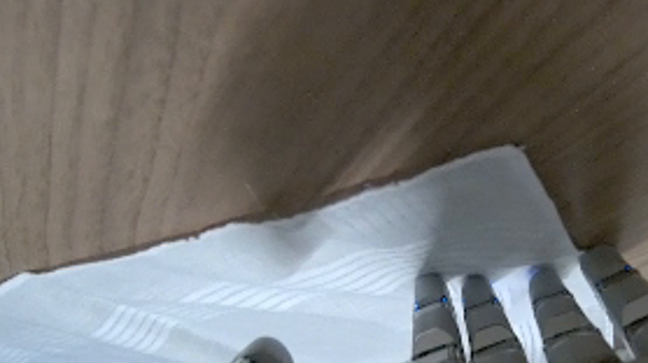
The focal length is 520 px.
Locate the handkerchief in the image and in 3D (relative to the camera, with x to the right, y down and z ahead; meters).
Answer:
(287, 294), at (-0.014, 0.045, 0.222)

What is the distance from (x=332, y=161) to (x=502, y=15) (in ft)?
0.191

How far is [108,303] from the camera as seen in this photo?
0.811 ft

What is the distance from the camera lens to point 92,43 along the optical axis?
116 millimetres

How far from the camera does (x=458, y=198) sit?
14.5cm

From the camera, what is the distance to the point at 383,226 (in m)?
0.163

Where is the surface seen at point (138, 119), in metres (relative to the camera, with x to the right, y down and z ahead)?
(-0.042, -0.012, 0.134)

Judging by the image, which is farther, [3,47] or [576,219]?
[576,219]

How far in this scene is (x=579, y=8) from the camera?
0.092 metres

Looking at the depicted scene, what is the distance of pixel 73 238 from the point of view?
0.631 feet

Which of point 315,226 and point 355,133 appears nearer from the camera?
point 355,133

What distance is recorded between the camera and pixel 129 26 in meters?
0.111

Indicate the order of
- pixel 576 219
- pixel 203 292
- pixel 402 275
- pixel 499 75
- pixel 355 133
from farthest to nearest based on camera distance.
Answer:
pixel 203 292
pixel 402 275
pixel 576 219
pixel 355 133
pixel 499 75

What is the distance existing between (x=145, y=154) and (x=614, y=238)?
145 millimetres

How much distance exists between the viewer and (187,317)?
255 millimetres

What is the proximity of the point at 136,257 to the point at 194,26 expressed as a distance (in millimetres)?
112

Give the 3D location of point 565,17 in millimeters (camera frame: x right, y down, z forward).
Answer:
(45, -28, 95)
